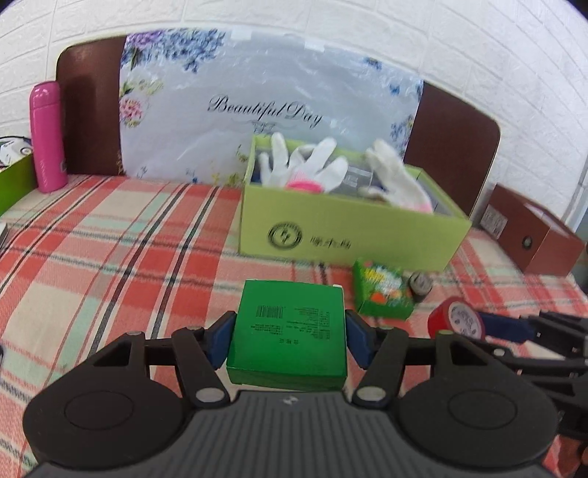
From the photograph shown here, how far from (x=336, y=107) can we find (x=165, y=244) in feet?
1.014

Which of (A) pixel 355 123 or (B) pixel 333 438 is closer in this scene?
(B) pixel 333 438

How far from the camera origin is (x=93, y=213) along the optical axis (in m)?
0.302

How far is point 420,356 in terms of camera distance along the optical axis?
0.086m

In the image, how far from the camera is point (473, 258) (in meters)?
0.390

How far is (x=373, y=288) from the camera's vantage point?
266 mm

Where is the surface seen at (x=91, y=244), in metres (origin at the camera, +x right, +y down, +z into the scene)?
(-0.232, -0.005, 0.258)

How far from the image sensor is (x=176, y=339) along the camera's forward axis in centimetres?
8.9

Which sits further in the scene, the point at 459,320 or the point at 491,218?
the point at 491,218

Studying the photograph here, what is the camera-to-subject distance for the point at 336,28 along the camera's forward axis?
1.031 feet

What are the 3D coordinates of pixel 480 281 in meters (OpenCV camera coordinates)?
(0.295, 0.050, 0.348)

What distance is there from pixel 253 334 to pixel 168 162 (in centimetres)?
38.6

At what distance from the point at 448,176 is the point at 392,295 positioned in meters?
0.325

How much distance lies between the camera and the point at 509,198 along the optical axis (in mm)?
425

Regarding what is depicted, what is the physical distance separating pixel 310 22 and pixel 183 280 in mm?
401

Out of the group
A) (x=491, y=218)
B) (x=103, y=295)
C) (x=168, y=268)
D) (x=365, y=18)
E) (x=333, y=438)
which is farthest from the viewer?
(x=491, y=218)

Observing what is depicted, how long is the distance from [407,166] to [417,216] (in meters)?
0.170

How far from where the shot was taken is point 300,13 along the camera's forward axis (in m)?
0.298

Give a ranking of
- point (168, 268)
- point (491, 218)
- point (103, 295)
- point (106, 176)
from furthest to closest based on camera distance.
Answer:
point (491, 218) > point (106, 176) > point (168, 268) > point (103, 295)

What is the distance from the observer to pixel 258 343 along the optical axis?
124mm

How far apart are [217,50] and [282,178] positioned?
22.0 cm

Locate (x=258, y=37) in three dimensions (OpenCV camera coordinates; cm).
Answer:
(-4.6, -30.3, 30.4)
